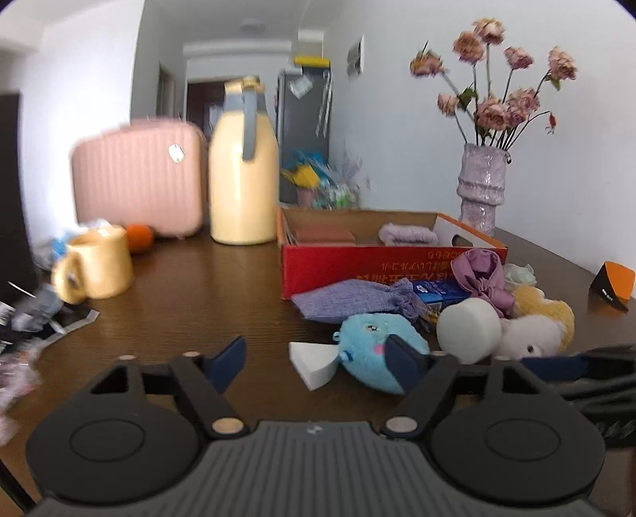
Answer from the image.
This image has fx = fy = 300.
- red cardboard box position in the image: (358,269)
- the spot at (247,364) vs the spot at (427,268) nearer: spot at (247,364)
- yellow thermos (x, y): (243,167)
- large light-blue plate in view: Nope.
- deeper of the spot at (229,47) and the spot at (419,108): spot at (229,47)
